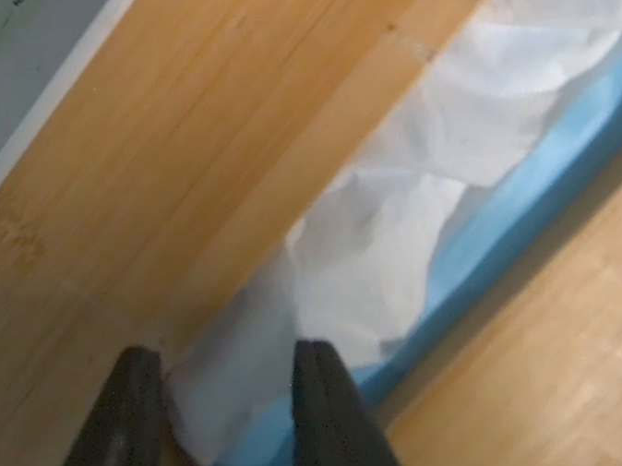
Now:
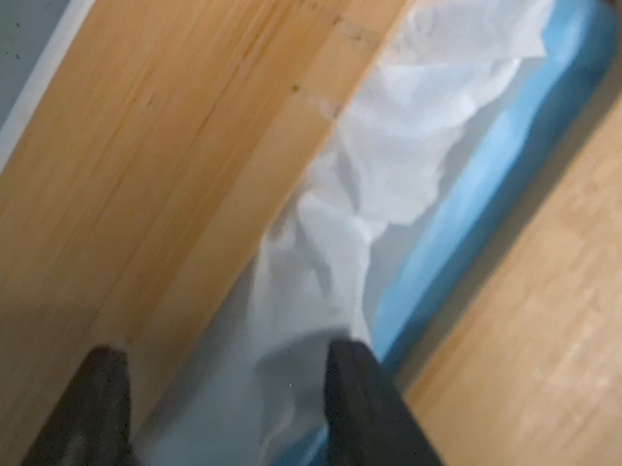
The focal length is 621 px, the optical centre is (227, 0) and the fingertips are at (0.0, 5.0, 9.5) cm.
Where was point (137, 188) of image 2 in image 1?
[214, 110]
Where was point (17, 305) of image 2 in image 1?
[77, 213]
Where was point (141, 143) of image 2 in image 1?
[225, 64]
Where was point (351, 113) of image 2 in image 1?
[437, 64]
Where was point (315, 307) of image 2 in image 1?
[367, 260]
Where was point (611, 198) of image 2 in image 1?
out of view
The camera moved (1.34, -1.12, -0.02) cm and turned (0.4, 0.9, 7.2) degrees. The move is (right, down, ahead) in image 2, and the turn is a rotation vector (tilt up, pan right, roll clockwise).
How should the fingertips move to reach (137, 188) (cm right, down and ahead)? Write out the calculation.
Same point in image 1: (214, 110)
Lens distortion: small
Corrected for the turn = (214, 110) rotated by (-0.4, -0.9, -7.2) degrees = (218, 116)
Shift in x = 218 - 137 = 81 px
Pixels from centre = 218 - 227 = -9 px
Depth = (focal length * move right - pixels from centre * move ahead) / shift = (621 * 1.34 - (-9) * (-0.02)) / 81 = (832.14 - 0.18) / 81 = 831.96 / 81 = 10.3 cm
Right of the camera ≈ -1.5 cm
Down from the camera ≈ 2.9 cm
From the fingertips = (right, down, depth) - fingertips = (-1.5, 2.9, 10.3) - (0.0, 5.0, 9.5) = (-1.5, -2.1, 0.8) cm
Is that point where the fingertips would close? no
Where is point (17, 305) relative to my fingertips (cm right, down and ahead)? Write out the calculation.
Same point in image 1: (77, 213)
Lens distortion: small
Corrected for the turn = (77, 213) rotated by (-0.4, -0.9, -7.2) degrees = (95, 236)
Shift in x = 95 - 17 = 78 px
Pixels from centre = 95 - 227 = -132 px
Depth = (focal length * move right - pixels from centre * move ahead) / shift = (621 * 1.34 - (-132) * (-0.02)) / 78 = (832.14 - 2.64) / 78 = 829.5 / 78 = 10.6 cm
Right of the camera ≈ -3.6 cm
Down from the camera ≈ 4.9 cm
From the fingertips = (right, down, depth) - fingertips = (-3.6, 4.9, 10.6) - (0.0, 5.0, 9.5) = (-3.6, -0.1, 1.1) cm
Is that point where the fingertips would close? maybe
